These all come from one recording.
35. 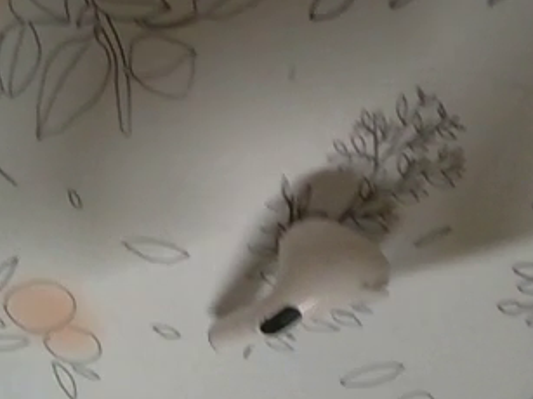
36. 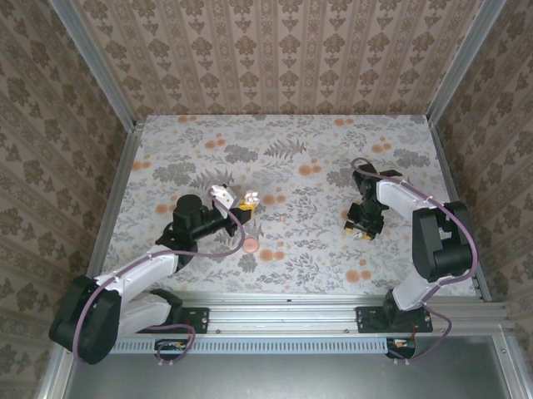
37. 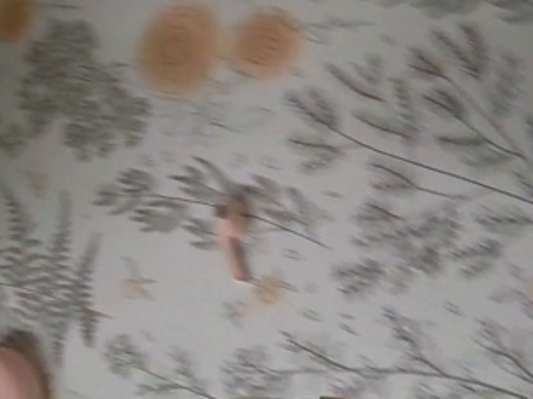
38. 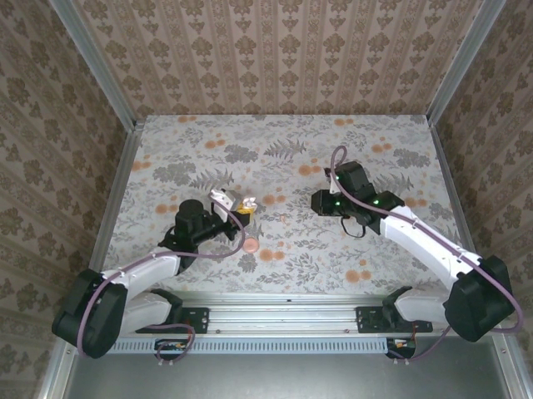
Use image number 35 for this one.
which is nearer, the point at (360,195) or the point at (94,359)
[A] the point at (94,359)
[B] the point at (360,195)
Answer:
[B]
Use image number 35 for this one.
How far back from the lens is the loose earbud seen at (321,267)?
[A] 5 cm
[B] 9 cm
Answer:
[B]
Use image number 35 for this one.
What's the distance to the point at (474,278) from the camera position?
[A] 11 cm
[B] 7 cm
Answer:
[A]
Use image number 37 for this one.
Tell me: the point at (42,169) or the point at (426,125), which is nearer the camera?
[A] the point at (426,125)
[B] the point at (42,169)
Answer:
[A]
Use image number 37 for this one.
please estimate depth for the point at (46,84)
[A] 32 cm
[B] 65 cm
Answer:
[A]
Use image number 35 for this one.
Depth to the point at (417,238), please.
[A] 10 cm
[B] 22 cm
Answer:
[A]
